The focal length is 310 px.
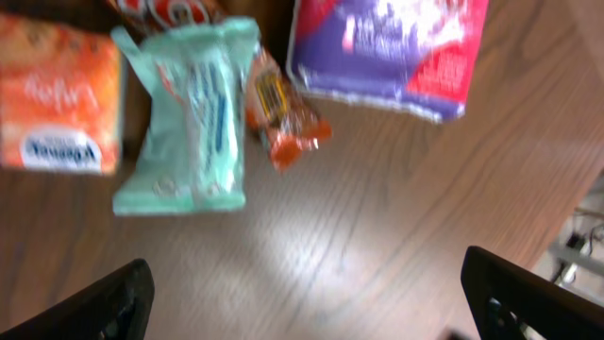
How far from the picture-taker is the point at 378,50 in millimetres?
190

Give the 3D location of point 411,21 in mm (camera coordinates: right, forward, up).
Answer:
(69, 189, 92)

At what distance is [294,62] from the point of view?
196 millimetres

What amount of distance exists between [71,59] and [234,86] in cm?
8.5

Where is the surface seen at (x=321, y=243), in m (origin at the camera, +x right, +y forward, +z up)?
(0.020, 0.278, -0.068)

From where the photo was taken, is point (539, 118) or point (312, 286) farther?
point (539, 118)

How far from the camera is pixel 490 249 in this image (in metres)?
0.37

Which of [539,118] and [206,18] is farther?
[539,118]

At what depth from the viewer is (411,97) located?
0.673 ft

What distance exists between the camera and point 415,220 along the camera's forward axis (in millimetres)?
313

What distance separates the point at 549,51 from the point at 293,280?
1.195 feet

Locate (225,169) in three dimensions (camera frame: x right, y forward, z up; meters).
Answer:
(-0.042, 0.174, 0.000)

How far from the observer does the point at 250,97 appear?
0.652ft

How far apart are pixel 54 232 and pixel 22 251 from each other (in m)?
0.02

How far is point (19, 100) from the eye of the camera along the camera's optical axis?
15.6cm

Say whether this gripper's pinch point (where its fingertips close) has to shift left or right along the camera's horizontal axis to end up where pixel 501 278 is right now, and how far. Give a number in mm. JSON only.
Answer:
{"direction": "right", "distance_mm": 51}

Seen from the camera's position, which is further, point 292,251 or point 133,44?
point 292,251

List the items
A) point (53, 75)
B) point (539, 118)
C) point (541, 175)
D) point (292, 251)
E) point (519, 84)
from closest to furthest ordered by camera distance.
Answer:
point (53, 75) → point (292, 251) → point (519, 84) → point (539, 118) → point (541, 175)

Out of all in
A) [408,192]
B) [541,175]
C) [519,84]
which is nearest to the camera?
[408,192]

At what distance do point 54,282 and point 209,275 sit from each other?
10.3 centimetres

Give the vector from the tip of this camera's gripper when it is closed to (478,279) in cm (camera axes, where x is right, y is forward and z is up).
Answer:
(5.0, -1.0, 0.4)

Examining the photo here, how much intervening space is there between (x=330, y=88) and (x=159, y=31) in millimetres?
114

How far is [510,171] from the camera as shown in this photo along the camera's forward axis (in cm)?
35.0

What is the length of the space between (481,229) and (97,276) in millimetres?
382

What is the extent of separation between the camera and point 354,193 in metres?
0.28

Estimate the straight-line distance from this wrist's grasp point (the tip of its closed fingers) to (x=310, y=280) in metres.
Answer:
0.20

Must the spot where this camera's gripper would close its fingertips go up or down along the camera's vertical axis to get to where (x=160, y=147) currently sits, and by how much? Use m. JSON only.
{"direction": "up", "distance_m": 0.047}
